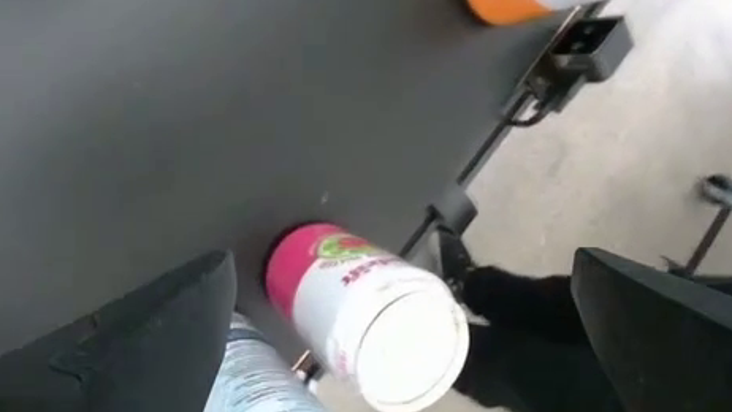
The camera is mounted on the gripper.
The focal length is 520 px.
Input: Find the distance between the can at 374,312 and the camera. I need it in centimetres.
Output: about 21.5 cm
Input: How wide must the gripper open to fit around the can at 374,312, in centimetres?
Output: about 6.0 cm
